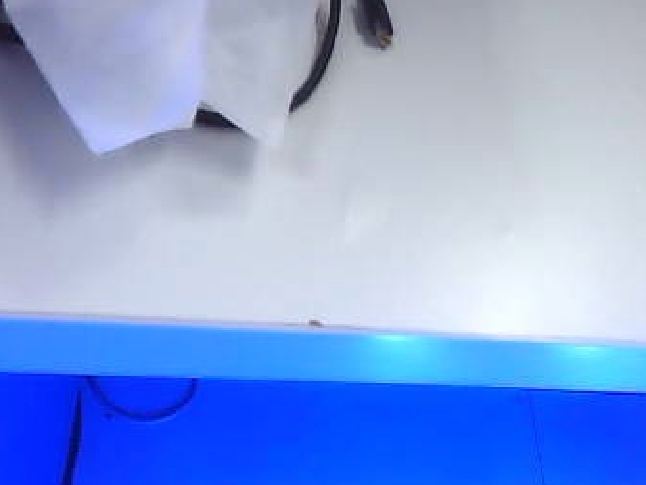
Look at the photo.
[INFO] farther from lens, the table @ <574, 194> or pixel <89, 484>: pixel <89, 484>
[INFO] farther object (pixel <278, 64> | pixel <309, 428>): pixel <309, 428>
[INFO] range to pixel <217, 177> (inches): 10.7
[INFO] lens-to-pixel <77, 357> distance (inches): 9.4
